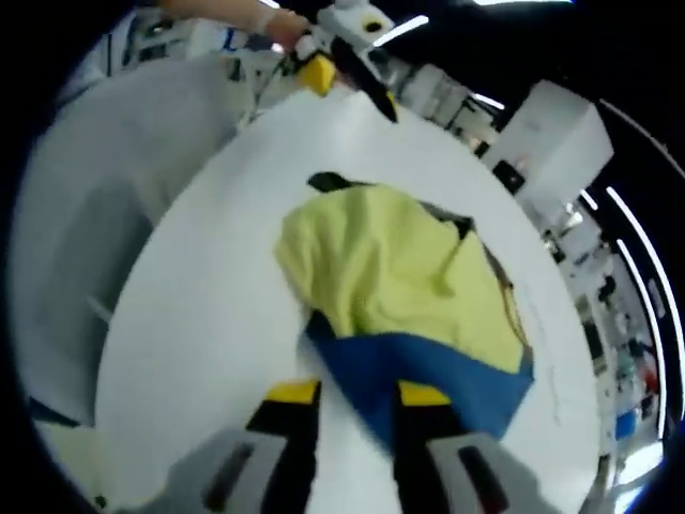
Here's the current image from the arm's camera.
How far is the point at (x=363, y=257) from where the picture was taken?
144 mm
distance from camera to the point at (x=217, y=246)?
155 mm
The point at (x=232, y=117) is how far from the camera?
261 mm
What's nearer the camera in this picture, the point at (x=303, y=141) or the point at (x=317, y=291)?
The point at (x=317, y=291)
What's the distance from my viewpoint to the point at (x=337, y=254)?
151 mm
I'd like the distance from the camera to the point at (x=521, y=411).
183 mm
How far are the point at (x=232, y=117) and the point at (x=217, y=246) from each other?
275 mm
